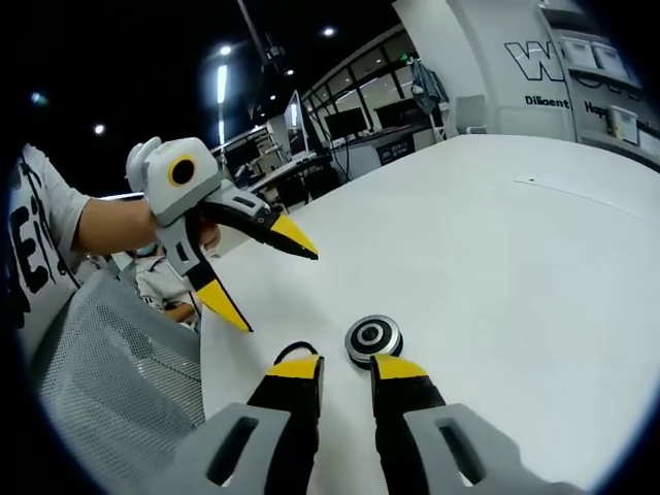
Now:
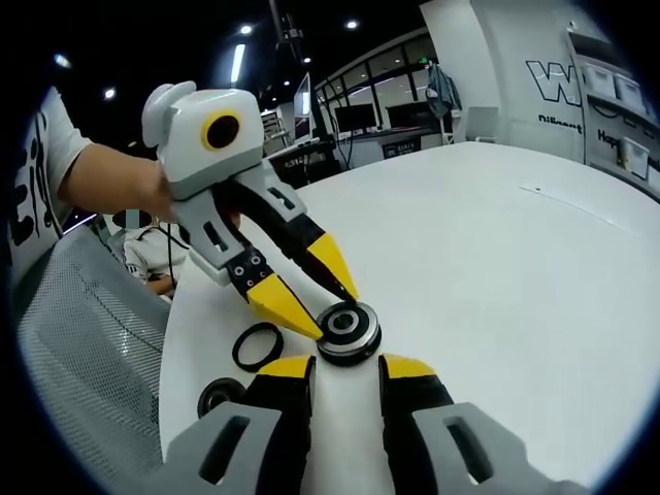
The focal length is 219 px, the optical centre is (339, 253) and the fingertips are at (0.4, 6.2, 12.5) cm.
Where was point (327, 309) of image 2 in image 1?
[355, 324]
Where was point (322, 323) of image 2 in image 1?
[352, 336]
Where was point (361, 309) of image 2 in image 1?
[384, 322]
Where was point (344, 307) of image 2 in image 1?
[370, 321]
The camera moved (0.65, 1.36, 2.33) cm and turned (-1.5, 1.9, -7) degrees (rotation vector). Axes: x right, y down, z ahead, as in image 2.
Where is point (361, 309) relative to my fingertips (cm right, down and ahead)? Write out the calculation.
Match in image 1: (384, 322)
Lens distortion: small
Corrected for the turn = (384, 322) rotated by (1.5, -1.9, 7) degrees = (368, 320)
Shift in y = 320 − 309 = 11 px
Pixels from centre = 320 − 253 = 67 px
Depth = (focal length × move down − pixels from centre × move ahead) / shift = (219 × 1.36 − 67 × 2.33) / 11 = (297.84 − 156.11) / 11 = 141.73 / 11 = 12.9 cm
Right of the camera = (x − centre x) × depth / focal length = (361 − 339) × 12.9 / 219 = 1.3 cm
Down from the camera = (y − centre y) × depth / focal length = (309 − 253) × 12.9 / 219 = 3.3 cm
Offset = (right, down, depth) − fingertips = (1.3, 3.3, 12.9) − (0.4, 6.2, 12.5) = (0.9, -2.9, 0.4) cm
Between the fingers? no
